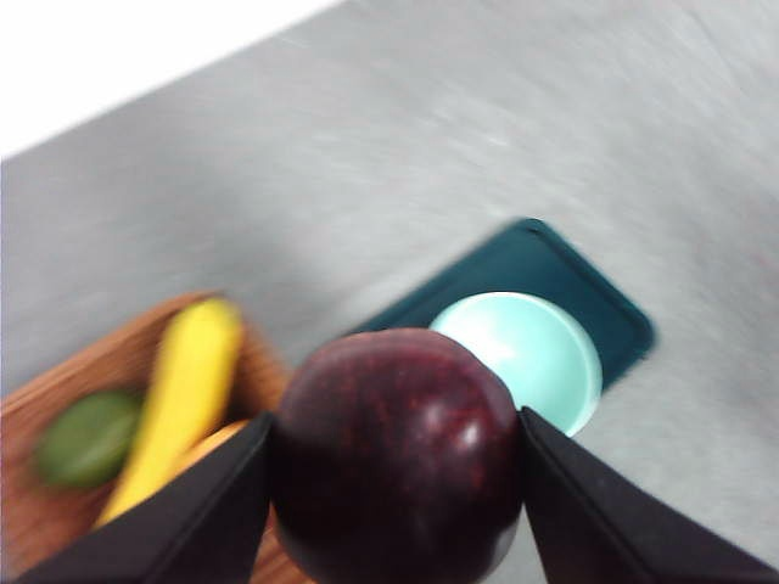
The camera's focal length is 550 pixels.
1. Estimate the distance from the camera to the basket at (x=44, y=517). (Unit: cm) Round it.
36
2. The banana at (x=199, y=349) sideways from the fingers: how far? (Unit: cm) Round it.
left: 13
3. Is the basket at (x=44, y=517) positioned to the left or right of the gripper in this frame?
left
4. How deep is the banana at (x=199, y=349) relative to the fingertips, in the gripper's pointing direction? (Unit: cm) Round it.
22
